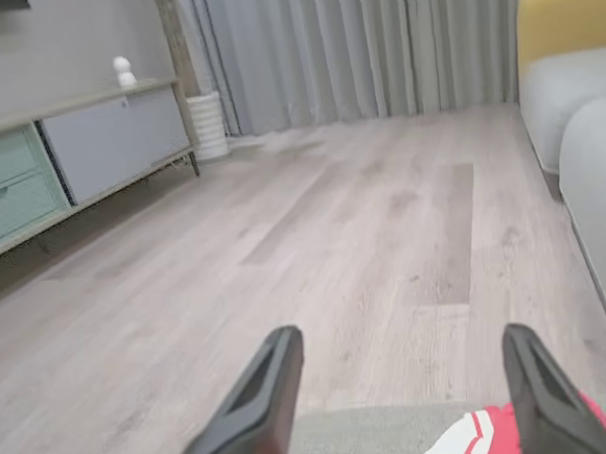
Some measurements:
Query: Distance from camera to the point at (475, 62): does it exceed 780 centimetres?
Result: No.
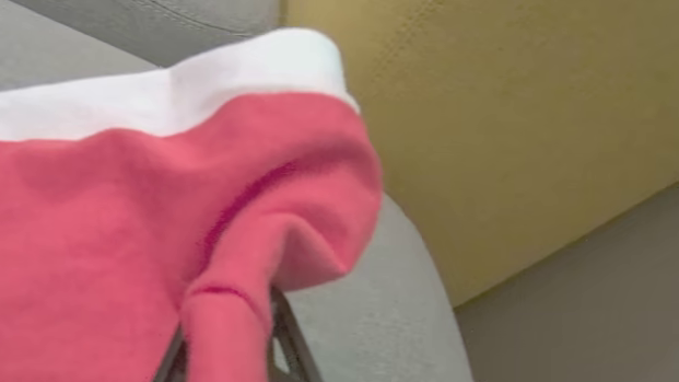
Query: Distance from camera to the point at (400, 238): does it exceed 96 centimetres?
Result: No.
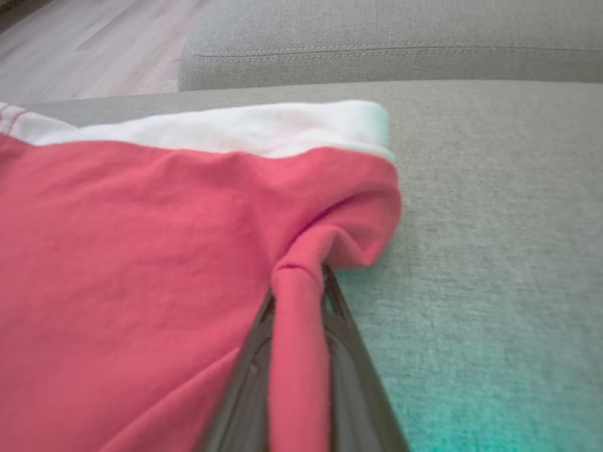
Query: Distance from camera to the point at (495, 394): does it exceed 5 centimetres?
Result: Yes.
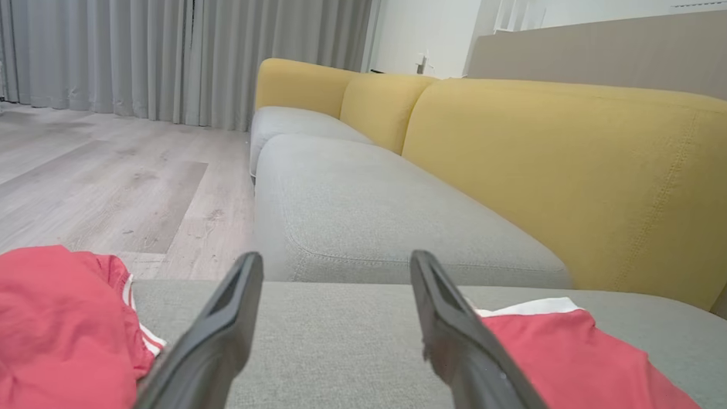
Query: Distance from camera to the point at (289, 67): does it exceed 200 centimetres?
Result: Yes.
